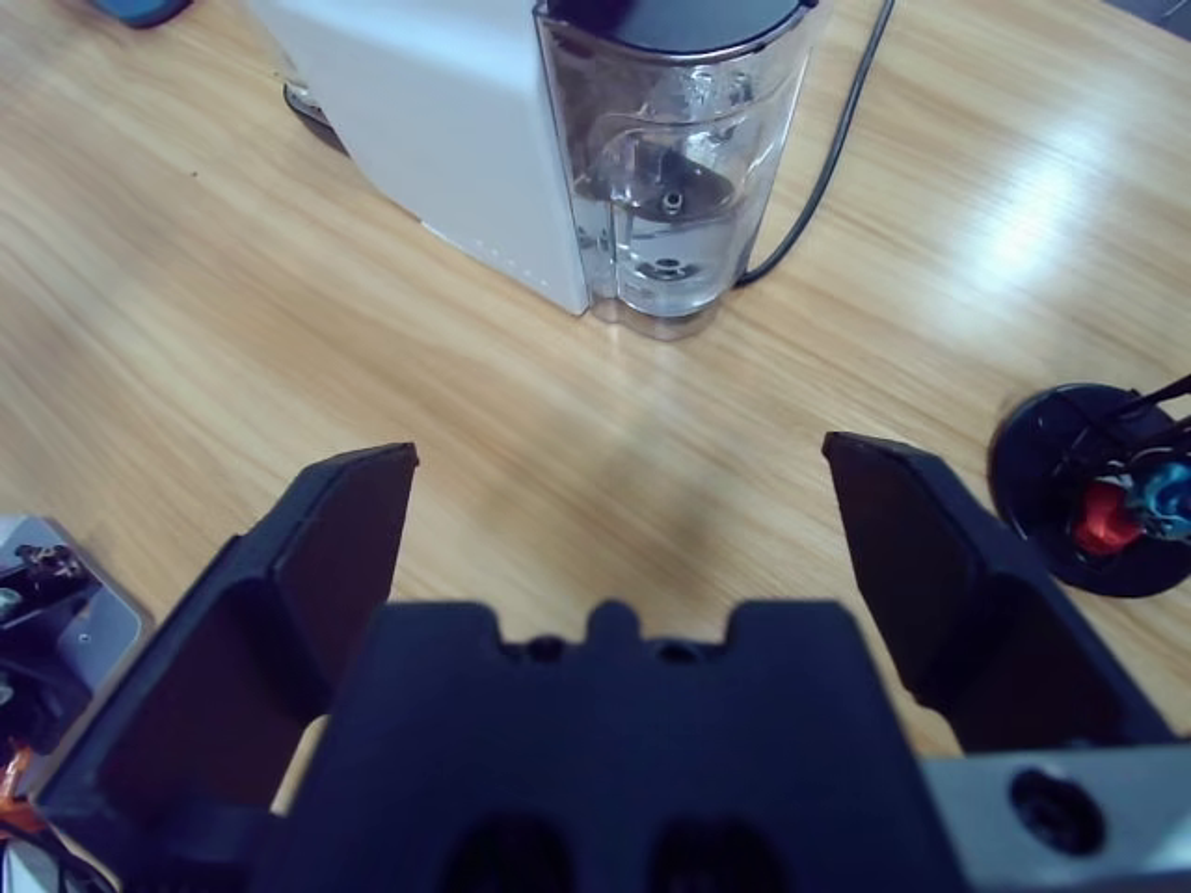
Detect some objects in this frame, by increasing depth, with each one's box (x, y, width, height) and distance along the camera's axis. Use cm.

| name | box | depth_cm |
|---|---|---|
| white coffee machine | [249, 0, 577, 326] | 20.1 |
| black round coffee pod holder | [988, 376, 203, 221] | 27.5 |

